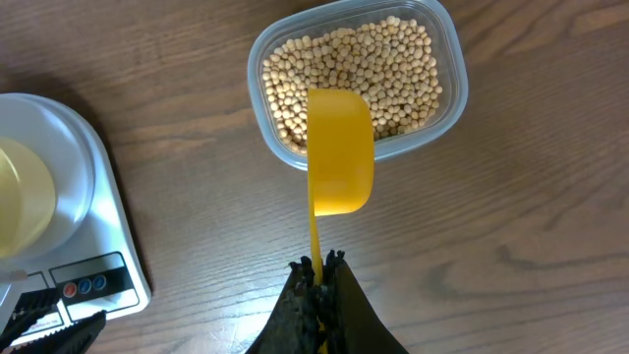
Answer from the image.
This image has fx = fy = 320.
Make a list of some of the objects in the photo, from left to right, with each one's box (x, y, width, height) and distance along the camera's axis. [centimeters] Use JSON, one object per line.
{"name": "white kitchen scale", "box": [0, 93, 150, 252], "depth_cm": 28.6}
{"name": "clear plastic container", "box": [248, 0, 221, 170], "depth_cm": 24.1}

